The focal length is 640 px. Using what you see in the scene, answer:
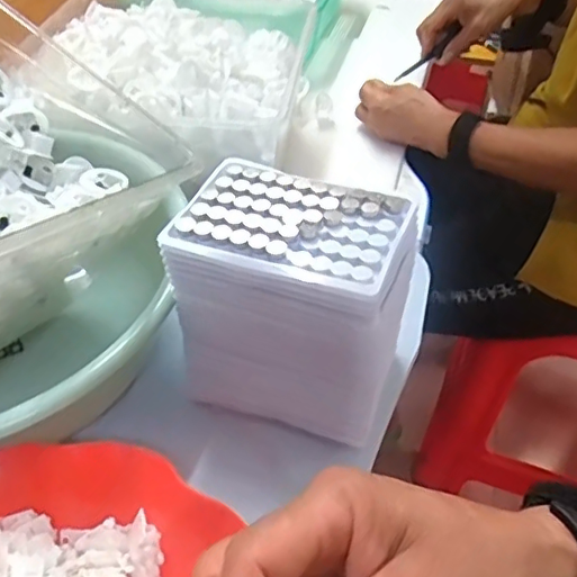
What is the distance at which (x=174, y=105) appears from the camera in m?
0.591

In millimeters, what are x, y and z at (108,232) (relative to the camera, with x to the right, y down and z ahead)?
(-116, -36, 412)

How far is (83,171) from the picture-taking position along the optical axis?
469mm

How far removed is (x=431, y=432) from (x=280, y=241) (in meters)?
0.823

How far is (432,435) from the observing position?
109.2 centimetres

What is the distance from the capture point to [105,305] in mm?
517

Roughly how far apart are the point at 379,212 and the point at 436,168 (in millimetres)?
408

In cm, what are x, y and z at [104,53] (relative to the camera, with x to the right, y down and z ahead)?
(-18.3, -23.3, 63.4)

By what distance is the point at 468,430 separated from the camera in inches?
41.47

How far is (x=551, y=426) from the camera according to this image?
4.311 feet

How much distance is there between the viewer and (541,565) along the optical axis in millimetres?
215

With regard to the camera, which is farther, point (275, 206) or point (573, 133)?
point (573, 133)

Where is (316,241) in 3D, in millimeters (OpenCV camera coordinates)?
(16, -27, 360)

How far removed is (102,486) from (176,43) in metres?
0.459

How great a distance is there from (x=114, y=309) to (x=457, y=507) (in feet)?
1.210

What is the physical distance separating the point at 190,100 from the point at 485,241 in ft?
1.303

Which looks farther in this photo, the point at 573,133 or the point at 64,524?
the point at 573,133

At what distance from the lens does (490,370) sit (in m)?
0.999

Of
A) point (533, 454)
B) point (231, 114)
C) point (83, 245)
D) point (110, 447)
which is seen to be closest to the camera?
point (110, 447)

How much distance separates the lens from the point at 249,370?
0.403 meters

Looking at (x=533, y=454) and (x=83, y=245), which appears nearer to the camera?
(x=83, y=245)

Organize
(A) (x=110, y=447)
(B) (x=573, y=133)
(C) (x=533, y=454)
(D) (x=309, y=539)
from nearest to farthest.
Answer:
(D) (x=309, y=539), (A) (x=110, y=447), (B) (x=573, y=133), (C) (x=533, y=454)

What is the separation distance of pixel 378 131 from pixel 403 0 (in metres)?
0.457
